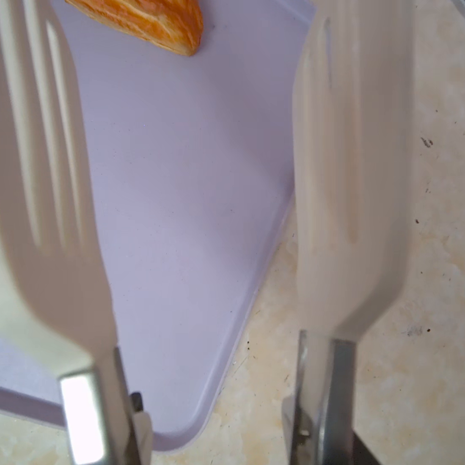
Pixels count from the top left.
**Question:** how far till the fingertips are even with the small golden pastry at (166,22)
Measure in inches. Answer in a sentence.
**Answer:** In the pointing direction, the distance still to close between the jaws and the small golden pastry at (166,22) is 7.3 in.

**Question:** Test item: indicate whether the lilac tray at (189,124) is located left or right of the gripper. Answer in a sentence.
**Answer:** The lilac tray at (189,124) lies to the gripper's left.

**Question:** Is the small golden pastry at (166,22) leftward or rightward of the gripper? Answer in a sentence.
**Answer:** The side of the gripper that the small golden pastry at (166,22) is on is the left.

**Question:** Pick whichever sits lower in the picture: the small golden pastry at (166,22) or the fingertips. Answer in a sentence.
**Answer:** In the picture, the fingertips appear lower than the small golden pastry at (166,22).

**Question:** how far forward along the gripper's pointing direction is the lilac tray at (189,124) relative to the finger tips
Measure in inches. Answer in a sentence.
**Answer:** For the fingertips to be even with the lilac tray at (189,124), the arm must advance 7.4 in.

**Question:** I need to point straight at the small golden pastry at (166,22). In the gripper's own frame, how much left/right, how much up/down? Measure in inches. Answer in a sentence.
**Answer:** The alignment correction needed for the small golden pastry at (166,22) in gripper coordinates is 1.4 in left and 5.1 in up.

